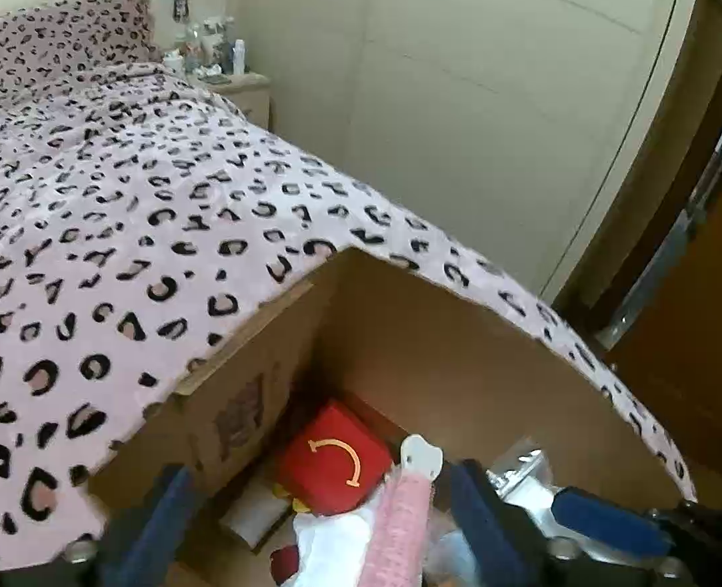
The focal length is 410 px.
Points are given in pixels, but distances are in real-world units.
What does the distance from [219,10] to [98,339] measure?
1774 mm

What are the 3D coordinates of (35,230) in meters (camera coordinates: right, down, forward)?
(-0.412, -0.101, 0.402)

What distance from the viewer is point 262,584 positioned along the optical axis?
0.634 feet

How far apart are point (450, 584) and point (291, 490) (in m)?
0.11

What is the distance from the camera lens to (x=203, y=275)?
0.38m

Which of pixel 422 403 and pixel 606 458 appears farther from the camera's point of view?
pixel 422 403

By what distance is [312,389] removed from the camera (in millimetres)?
250

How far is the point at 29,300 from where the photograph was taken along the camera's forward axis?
318 mm

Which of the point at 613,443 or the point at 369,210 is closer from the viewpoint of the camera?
the point at 613,443

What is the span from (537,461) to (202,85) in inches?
61.94

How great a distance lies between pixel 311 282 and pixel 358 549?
12.6 centimetres

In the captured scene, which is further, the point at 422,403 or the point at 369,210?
the point at 369,210

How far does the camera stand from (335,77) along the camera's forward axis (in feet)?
4.09

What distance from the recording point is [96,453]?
227 millimetres

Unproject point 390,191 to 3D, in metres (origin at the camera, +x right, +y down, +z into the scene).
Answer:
(0.097, -0.328, 1.289)

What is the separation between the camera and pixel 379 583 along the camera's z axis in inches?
5.47

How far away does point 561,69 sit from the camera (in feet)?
2.40
